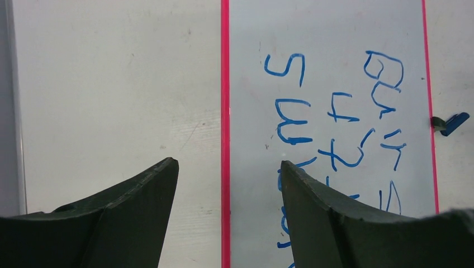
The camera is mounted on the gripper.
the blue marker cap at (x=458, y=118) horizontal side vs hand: right
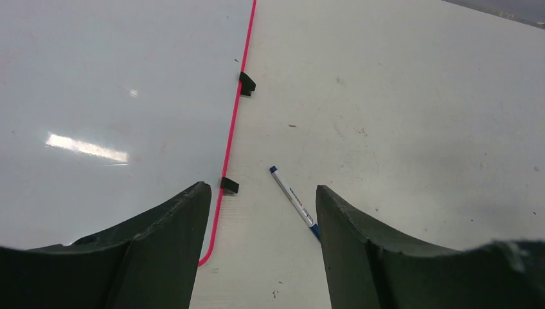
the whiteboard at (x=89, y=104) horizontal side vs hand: left
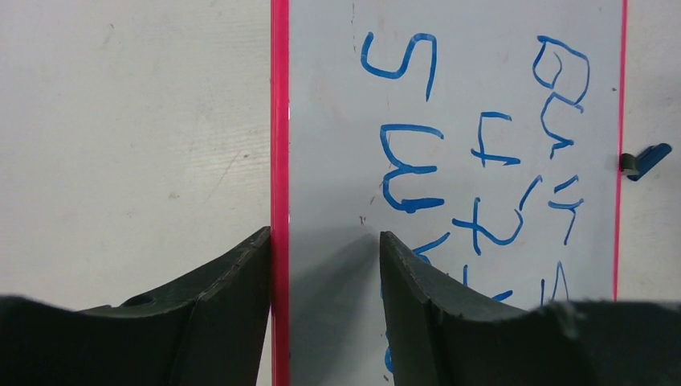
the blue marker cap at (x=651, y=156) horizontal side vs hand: right
